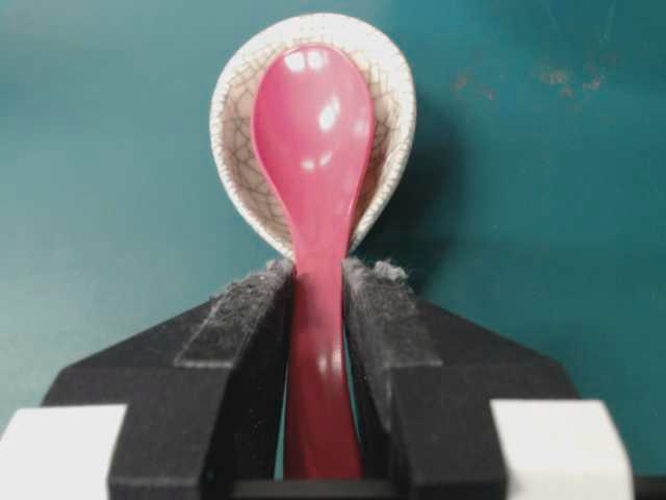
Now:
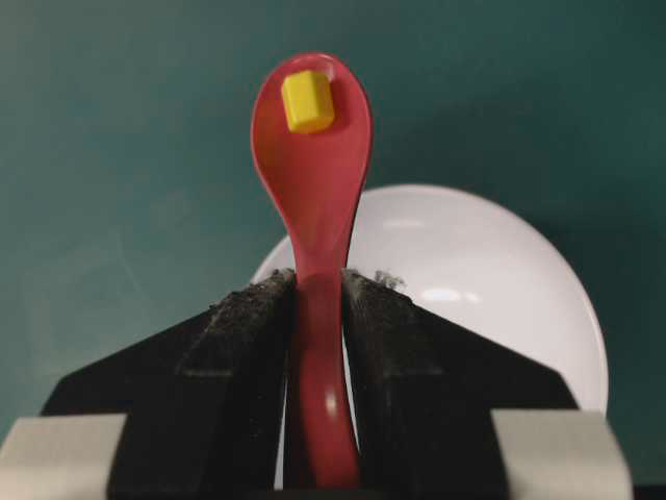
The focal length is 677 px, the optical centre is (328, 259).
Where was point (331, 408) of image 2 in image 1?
moved
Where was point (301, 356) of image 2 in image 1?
moved
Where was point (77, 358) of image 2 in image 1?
out of view
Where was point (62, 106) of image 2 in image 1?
out of view
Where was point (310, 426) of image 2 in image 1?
moved
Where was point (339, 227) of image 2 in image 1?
moved
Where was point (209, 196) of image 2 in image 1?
out of view
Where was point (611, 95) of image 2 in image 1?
out of view
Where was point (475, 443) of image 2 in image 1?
on the gripper
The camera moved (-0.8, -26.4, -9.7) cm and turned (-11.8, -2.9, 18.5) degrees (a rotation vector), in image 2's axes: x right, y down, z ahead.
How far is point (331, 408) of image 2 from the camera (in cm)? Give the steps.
Same point in image 1: it moved, so can't triangulate
Depth ≈ 14.6 cm
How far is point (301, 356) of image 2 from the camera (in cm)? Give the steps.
Same point in image 1: it moved, so can't triangulate
Depth ≈ 15.5 cm
